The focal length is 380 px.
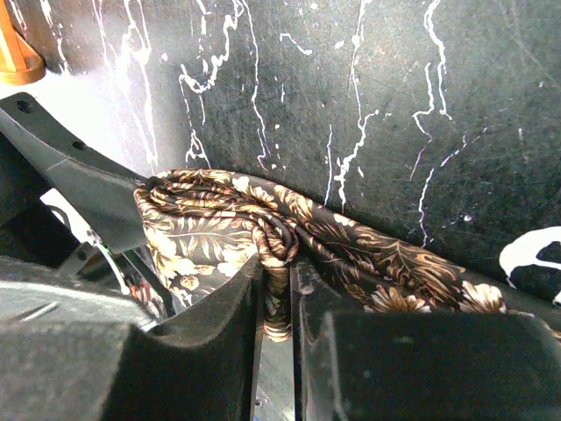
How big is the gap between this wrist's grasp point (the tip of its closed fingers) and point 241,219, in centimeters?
2.2

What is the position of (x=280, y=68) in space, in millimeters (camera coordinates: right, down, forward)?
(0, -45, 120)

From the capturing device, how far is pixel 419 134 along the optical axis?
93mm

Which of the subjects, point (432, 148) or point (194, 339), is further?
point (432, 148)

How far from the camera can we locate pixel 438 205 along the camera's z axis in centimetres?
9.7

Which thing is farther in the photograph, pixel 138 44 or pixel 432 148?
pixel 138 44

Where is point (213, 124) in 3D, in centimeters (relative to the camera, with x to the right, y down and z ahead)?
(-2.8, -3.6, 16.4)

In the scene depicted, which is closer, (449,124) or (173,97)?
(449,124)

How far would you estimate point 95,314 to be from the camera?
0.145m

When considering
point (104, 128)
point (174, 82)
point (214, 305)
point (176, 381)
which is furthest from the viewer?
point (104, 128)

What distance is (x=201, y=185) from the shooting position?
16.5 cm

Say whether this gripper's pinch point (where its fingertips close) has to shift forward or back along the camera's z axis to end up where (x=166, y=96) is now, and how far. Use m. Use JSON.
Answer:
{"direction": "forward", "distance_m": 0.037}

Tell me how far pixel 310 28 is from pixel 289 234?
0.220ft

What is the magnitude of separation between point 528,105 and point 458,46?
0.061 feet

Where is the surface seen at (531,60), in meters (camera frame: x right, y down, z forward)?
(0.047, -0.028, 0.069)

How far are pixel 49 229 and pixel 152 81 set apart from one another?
105mm

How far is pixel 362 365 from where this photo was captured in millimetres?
33

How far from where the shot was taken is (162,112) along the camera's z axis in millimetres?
197

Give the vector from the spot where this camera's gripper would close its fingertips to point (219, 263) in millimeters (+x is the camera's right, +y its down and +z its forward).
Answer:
(-23, 2, 4)

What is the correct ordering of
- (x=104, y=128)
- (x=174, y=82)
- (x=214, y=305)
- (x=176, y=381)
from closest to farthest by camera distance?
1. (x=176, y=381)
2. (x=214, y=305)
3. (x=174, y=82)
4. (x=104, y=128)

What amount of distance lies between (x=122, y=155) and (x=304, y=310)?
0.758 feet

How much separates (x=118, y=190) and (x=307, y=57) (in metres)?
0.132

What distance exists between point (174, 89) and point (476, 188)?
0.139m

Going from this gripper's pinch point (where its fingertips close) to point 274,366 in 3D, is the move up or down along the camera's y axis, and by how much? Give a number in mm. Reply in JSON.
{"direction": "down", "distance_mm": 75}

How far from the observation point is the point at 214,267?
15.5 centimetres

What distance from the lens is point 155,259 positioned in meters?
0.166

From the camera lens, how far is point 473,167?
0.282 feet
